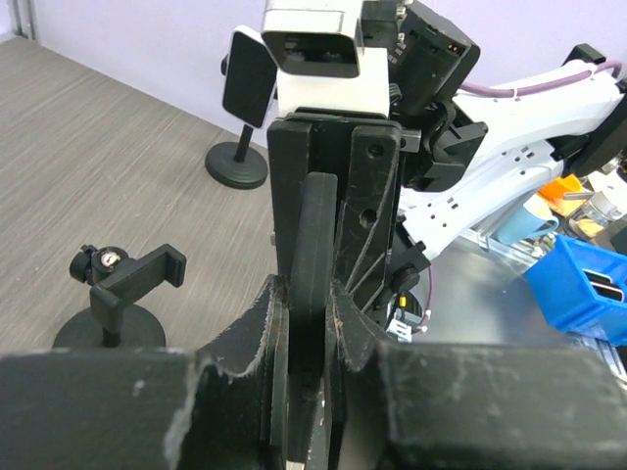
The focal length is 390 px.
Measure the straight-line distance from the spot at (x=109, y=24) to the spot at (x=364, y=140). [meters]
0.753 meters.
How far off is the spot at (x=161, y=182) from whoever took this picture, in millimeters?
608 millimeters.
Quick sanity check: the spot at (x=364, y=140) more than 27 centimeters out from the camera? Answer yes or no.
No.
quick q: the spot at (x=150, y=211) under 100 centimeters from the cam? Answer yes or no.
Yes.
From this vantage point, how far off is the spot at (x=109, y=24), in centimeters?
71.0 centimeters.
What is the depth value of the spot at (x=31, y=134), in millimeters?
573 millimeters.
